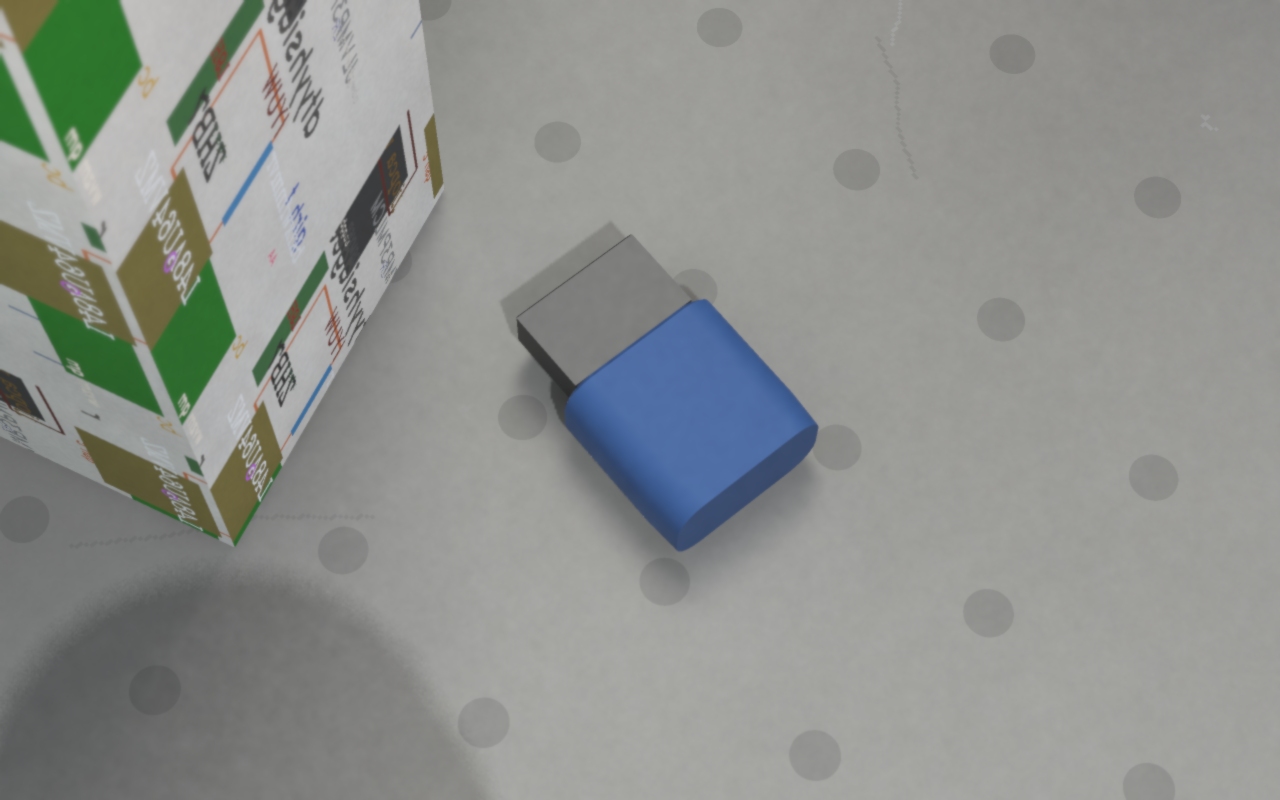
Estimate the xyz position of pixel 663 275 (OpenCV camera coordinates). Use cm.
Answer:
(0.3, -1.8, 34.3)

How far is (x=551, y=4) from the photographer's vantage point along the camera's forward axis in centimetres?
37.6

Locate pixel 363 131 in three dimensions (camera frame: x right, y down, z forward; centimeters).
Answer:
(-3.7, -3.6, 31.5)

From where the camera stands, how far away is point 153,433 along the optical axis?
0.307 meters

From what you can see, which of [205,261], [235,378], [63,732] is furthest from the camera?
[63,732]

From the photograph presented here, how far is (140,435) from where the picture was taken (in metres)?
0.310

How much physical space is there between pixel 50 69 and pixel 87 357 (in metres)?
0.073

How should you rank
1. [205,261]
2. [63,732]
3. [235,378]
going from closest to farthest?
[205,261] < [235,378] < [63,732]

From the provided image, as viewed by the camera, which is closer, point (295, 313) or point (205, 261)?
point (205, 261)

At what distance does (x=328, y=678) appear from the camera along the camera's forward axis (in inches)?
13.11

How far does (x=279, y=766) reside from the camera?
12.91 inches

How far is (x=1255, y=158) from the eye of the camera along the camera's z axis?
367 mm

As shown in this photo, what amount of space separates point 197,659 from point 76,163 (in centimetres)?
11.4

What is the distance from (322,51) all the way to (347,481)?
78mm

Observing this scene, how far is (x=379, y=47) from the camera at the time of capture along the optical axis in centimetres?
30.7

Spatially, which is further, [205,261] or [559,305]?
[559,305]

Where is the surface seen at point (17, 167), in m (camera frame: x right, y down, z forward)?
(-0.063, -0.024, 0.242)

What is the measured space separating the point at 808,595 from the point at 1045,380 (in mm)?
49

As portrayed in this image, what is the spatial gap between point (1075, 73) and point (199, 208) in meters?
0.158

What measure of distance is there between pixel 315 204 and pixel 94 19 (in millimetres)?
84

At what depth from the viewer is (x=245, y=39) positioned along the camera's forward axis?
0.264 meters

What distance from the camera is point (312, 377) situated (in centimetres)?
34.0
